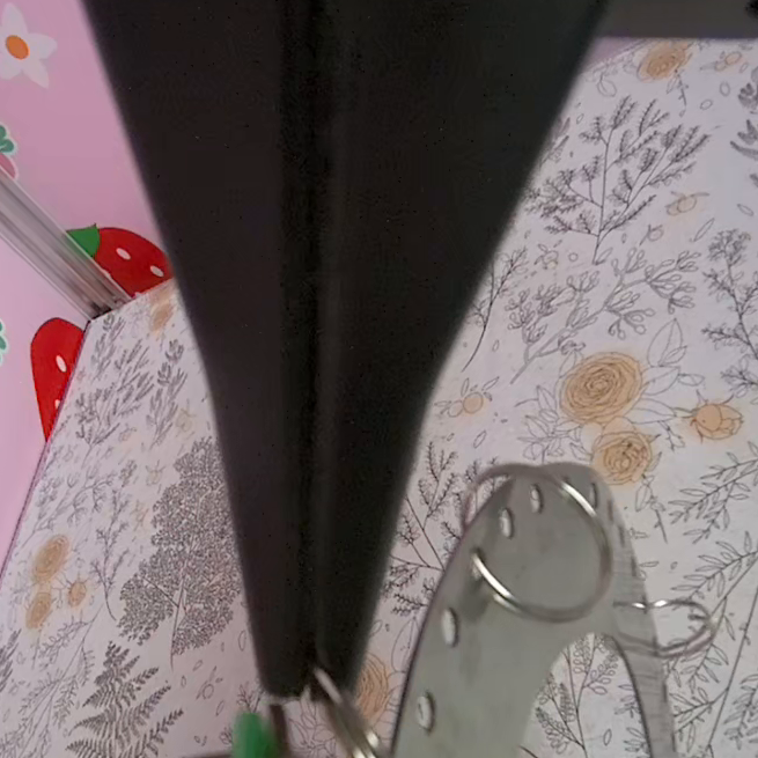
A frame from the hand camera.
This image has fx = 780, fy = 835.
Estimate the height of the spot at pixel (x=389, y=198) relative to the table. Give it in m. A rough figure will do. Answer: 0.28 meters
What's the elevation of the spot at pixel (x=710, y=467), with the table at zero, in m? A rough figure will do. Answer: 0.00 meters
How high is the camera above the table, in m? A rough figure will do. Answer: 0.31 meters
